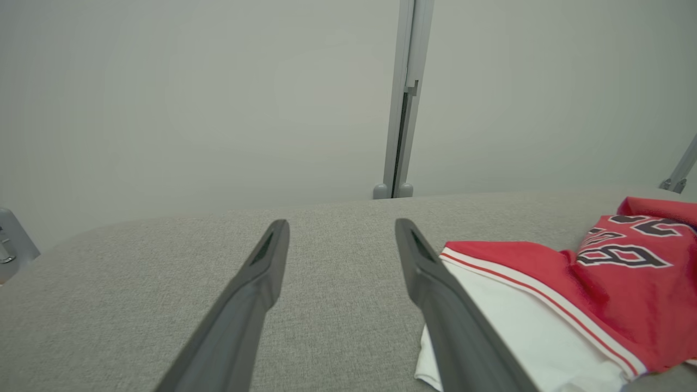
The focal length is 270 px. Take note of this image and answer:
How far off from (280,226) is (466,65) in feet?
2.261

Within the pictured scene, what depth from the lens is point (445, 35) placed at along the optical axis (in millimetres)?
580

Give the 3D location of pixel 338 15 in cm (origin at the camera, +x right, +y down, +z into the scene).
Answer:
(-1.8, -39.0, 53.5)

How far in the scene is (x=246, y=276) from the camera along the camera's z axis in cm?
7.8

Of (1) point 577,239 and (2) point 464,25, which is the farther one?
(2) point 464,25

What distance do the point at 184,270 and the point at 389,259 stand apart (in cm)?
20.8

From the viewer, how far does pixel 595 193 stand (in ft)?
1.485

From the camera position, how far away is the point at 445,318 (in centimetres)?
6.7

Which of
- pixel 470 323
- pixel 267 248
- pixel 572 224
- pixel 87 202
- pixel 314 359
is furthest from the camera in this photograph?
pixel 87 202

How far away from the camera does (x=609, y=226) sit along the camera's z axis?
0.264m

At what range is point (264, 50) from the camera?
0.547 meters

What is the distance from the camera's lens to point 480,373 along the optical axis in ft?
0.175

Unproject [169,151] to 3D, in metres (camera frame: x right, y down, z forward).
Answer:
(-0.418, -0.131, 0.619)

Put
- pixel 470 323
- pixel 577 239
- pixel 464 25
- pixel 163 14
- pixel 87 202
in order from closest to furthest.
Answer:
pixel 470 323 < pixel 577 239 < pixel 163 14 < pixel 464 25 < pixel 87 202

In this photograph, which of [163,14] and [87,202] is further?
[87,202]

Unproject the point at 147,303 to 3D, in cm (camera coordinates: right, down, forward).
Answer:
(-17.6, 8.5, 23.0)

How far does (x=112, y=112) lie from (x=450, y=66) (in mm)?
759

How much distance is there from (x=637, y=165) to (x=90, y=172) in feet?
5.158

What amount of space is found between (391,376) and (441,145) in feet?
2.118

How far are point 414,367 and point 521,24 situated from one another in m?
0.746

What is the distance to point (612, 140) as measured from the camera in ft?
2.523

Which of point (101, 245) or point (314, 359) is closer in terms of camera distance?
point (314, 359)

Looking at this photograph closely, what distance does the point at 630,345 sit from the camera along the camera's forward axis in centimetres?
17.7
